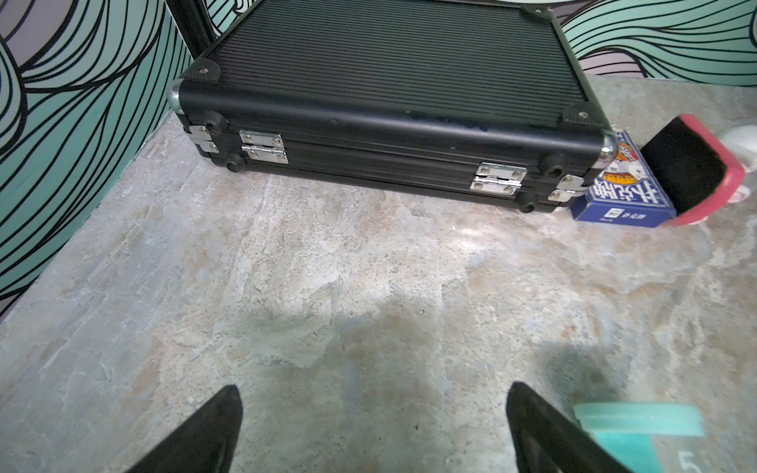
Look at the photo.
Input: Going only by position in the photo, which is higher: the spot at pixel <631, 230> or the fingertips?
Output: The spot at pixel <631, 230>
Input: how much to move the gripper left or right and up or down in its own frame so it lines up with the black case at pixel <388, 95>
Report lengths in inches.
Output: 0.4 in right, 3.5 in up
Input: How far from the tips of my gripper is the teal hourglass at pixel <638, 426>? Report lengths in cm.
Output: Approximately 11.0 cm
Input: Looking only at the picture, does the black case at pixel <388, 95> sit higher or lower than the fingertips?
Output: Higher
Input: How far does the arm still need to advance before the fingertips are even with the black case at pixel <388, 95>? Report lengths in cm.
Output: Approximately 14.2 cm
